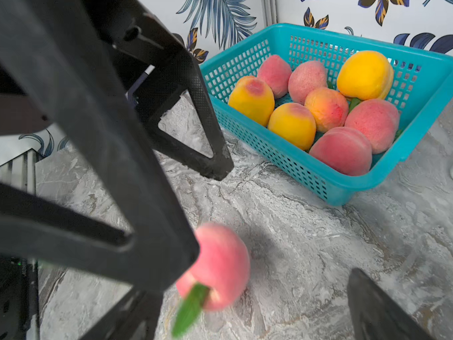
I need the approach-axis distance from the fingertips to the peach seen at column 220, row 268. Use cm. Number only.
7

what sideways move puts the gripper in line with the peach seen at column 220, row 268? Use cm.
3 to the left

